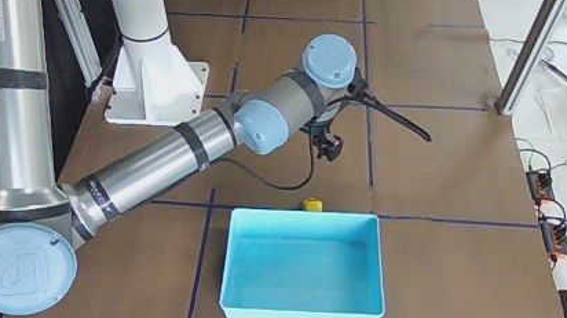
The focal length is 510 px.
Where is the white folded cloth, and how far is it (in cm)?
(559, 112), 159.2 cm
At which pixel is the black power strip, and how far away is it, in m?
(556, 244), 1.276 m
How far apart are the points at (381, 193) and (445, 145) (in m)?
0.26
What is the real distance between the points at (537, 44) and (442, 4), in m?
0.61
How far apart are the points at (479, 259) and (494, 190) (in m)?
0.22
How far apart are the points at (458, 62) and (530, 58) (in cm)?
31.5
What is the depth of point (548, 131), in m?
1.56
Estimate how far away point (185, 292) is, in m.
1.12
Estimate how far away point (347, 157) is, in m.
1.35
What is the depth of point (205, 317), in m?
1.09
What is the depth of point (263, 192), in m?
1.27
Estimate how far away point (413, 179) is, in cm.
130.6
